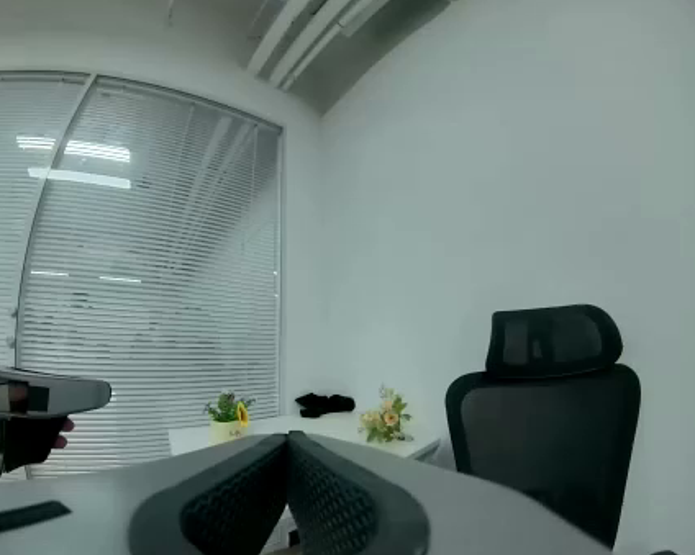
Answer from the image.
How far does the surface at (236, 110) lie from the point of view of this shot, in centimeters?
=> Depth: 123.9 cm.
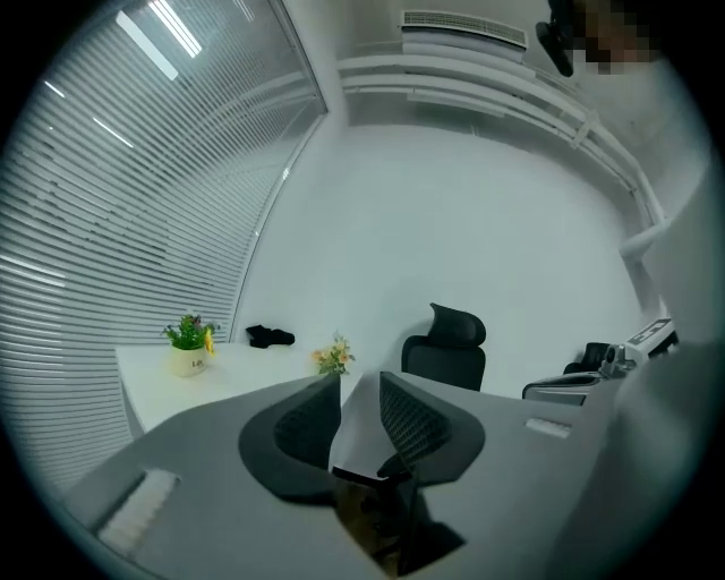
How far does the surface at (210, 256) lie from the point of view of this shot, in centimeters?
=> Depth: 56.1 cm.
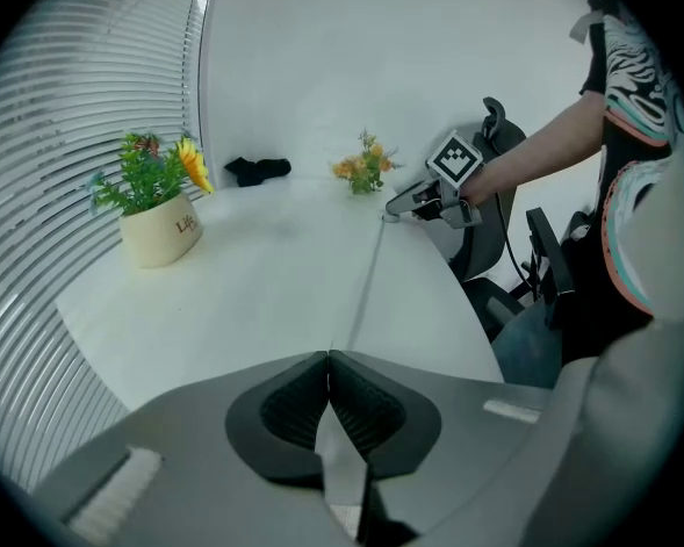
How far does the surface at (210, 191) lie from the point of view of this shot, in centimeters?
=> Depth: 16.8 cm.
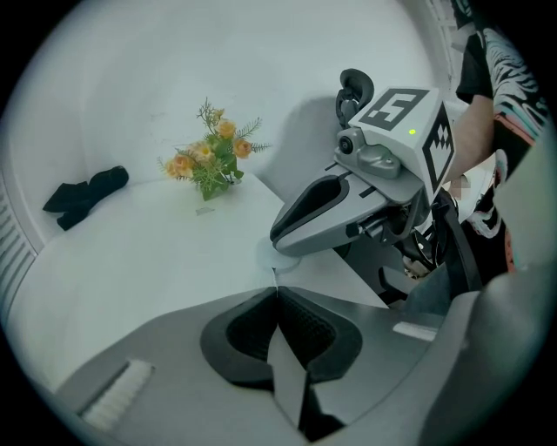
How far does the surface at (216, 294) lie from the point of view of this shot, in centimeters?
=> Depth: 10.4 cm.
